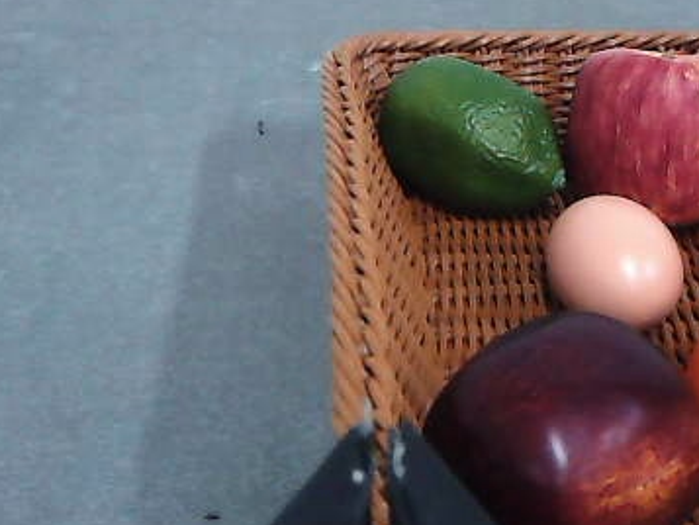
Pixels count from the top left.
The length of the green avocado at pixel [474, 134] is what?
82 millimetres.
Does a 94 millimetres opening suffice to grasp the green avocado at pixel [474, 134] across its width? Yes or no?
Yes.
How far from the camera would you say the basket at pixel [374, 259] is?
253 millimetres.
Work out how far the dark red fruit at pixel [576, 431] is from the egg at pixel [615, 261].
102 millimetres.
